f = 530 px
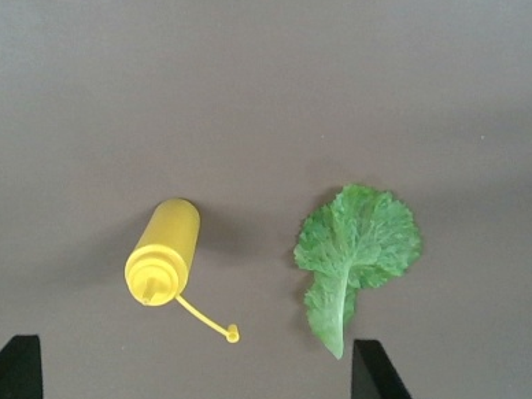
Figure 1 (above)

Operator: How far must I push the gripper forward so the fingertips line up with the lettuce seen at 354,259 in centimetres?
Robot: Approximately 34.5 centimetres.
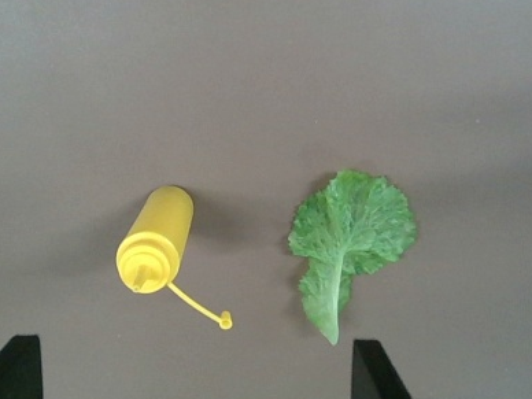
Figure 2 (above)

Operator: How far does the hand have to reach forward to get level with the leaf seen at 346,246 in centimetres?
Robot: Approximately 34.4 centimetres.
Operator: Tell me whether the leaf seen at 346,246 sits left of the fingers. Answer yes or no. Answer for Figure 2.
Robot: No.
